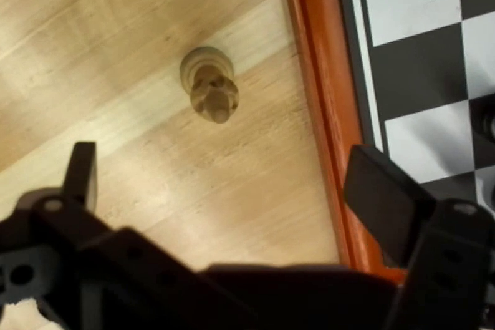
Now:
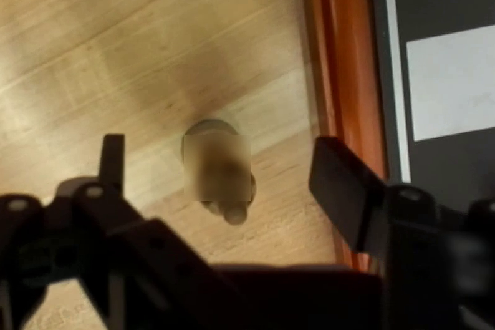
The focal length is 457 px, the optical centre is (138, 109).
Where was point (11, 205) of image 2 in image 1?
on the gripper
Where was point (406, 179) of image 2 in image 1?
[370, 83]
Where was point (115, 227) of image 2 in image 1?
on the gripper
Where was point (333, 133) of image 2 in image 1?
[306, 47]
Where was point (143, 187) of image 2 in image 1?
[152, 110]
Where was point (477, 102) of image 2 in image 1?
[426, 7]
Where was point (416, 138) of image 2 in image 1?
[375, 43]
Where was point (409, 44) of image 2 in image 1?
out of view
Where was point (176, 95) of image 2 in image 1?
[171, 29]
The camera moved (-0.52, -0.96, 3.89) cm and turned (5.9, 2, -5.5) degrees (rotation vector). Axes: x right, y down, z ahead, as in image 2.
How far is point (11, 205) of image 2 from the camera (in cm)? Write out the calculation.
In image 1: it moves with the camera, so can't triangulate
Depth by eye ≈ 11.0 cm
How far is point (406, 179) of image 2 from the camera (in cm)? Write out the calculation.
In image 1: (370, 83)
Lens distortion: small
Without the rotation = (370, 83) rotated by (-5.9, -2, 5.5) degrees = (350, 151)
Parallax in x = 350 - 406 = -56 px
Pixels from centre = 350 - 138 = 212 px
Depth = (focal length · move right - pixels from centre · move ahead) / parallax = (457 · (-0.52) - 212 · 3.89) / (-56) = (-237.64 - 824.68) / (-56) = -1062.32 / (-56) = 19.0 cm
